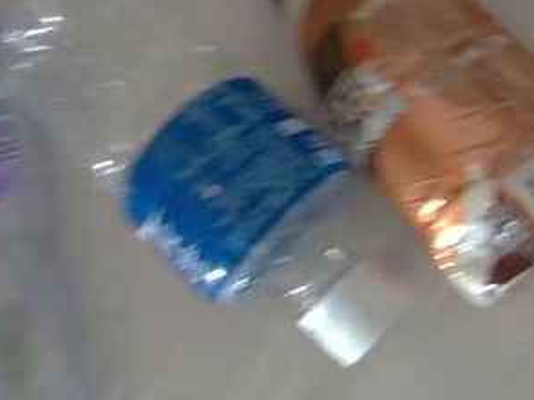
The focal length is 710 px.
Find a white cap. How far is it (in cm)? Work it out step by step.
Location: (370, 297)
Edges: (321, 348), (395, 273)
Size in the image = √((395 − 321)² + (348 − 273)²) = 105 px
Real size ≈ 3.2 cm
Depth = focal length × real size ÷ size in the image = 710 × 3.2 ÷ 105 = 21.6 cm
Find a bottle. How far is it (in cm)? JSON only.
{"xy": [0, 277], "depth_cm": 25.5}
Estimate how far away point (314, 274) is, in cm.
20.9
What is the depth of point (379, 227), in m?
0.24
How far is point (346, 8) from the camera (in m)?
0.21
